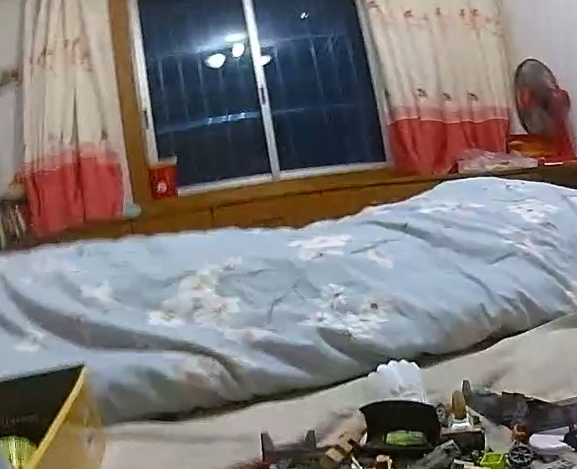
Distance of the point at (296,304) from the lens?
67.7 centimetres or so.
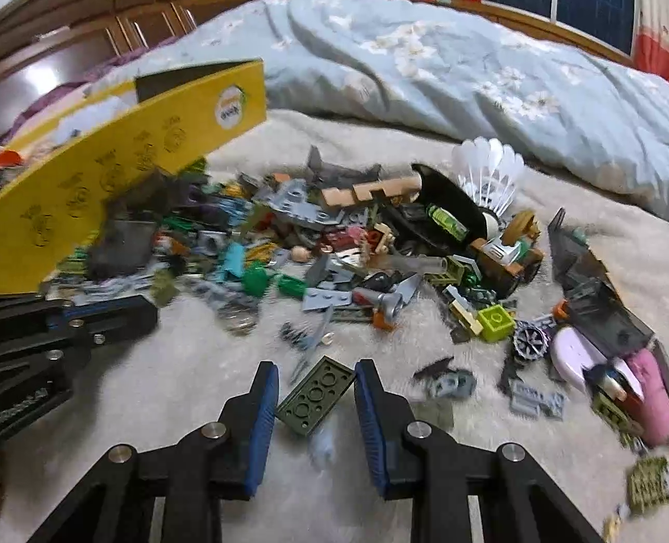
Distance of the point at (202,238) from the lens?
19.6 centimetres or so.
